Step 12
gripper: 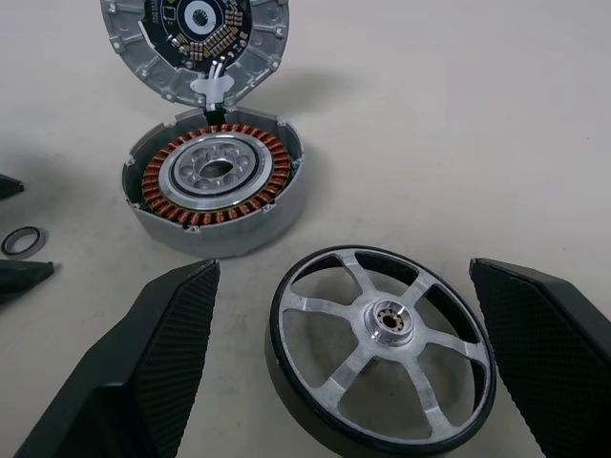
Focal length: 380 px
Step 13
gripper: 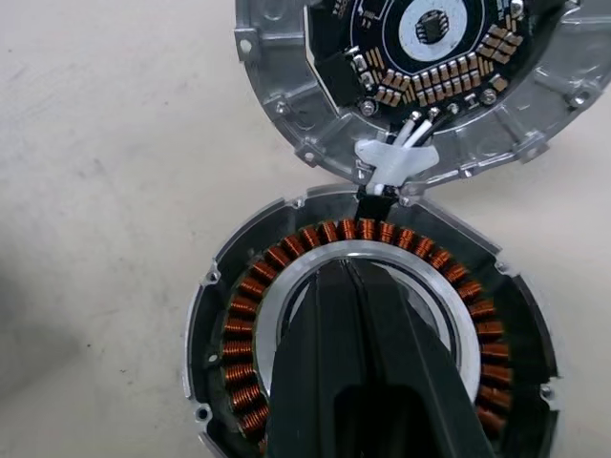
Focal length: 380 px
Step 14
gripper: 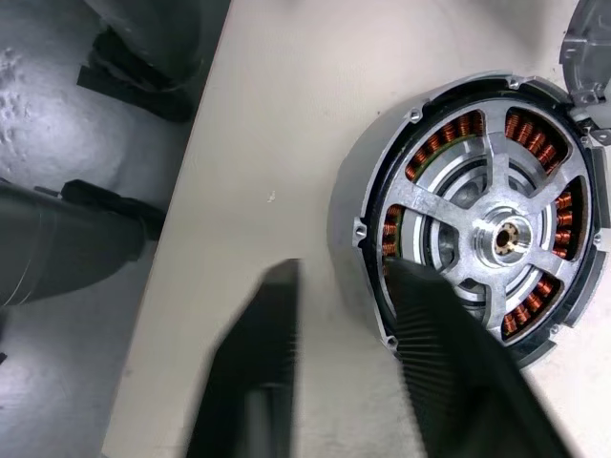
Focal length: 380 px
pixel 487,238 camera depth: 0.11 meters
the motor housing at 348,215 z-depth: 0.11 meters
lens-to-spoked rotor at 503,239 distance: 0.11 meters
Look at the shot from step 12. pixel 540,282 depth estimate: 0.08 meters
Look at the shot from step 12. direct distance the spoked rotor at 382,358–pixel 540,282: 0.07 meters
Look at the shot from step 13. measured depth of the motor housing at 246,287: 0.11 meters
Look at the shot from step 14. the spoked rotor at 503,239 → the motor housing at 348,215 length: 0.05 meters
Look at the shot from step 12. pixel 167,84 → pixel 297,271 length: 0.14 meters
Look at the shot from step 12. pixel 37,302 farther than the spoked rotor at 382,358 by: 0.05 meters
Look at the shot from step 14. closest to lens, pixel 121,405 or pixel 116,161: Pixel 121,405
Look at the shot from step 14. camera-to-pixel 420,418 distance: 0.07 meters
